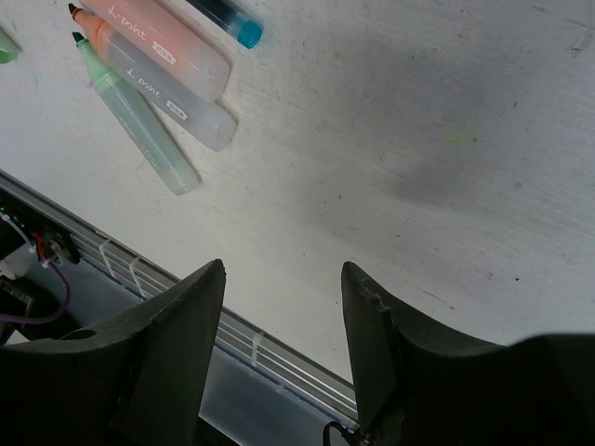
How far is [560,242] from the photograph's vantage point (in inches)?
5.56

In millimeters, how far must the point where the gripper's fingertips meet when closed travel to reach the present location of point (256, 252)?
110

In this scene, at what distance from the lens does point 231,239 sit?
26.2 centimetres

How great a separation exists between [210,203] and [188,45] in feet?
0.36

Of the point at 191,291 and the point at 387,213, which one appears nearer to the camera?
the point at 191,291

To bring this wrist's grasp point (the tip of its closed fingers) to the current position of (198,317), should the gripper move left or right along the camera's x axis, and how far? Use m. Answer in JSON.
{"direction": "left", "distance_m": 0.024}

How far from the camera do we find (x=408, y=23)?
0.12 m

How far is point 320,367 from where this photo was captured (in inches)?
13.37

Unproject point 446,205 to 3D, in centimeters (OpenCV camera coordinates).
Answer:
(6.4, -1.0, 15.6)

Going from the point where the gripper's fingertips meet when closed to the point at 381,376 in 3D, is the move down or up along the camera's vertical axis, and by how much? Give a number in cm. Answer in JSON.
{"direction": "down", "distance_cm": 1.7}

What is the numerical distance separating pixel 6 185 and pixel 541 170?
554 mm

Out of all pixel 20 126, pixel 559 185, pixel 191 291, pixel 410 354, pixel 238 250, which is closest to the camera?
pixel 410 354

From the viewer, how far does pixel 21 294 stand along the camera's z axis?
732mm

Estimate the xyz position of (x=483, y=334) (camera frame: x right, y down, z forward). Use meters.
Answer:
(0.101, 0.057, 0.195)

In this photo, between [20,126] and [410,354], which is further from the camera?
[20,126]

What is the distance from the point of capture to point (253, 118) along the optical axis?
0.589 ft

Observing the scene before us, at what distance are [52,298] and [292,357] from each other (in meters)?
0.66

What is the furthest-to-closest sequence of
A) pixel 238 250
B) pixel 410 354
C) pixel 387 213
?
pixel 238 250, pixel 387 213, pixel 410 354

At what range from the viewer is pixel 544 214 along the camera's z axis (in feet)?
0.45

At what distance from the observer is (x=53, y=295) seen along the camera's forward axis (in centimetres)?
75.4

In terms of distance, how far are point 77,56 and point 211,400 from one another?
584mm

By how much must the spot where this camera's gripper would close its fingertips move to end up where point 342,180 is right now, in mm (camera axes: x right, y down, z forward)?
(28, -40, 27)

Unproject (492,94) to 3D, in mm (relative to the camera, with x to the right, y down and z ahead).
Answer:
(65, -45, 121)

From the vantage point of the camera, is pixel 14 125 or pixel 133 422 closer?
pixel 133 422

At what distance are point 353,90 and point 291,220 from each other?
0.297ft

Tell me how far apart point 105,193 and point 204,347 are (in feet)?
0.84

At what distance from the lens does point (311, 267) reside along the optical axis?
0.23 m
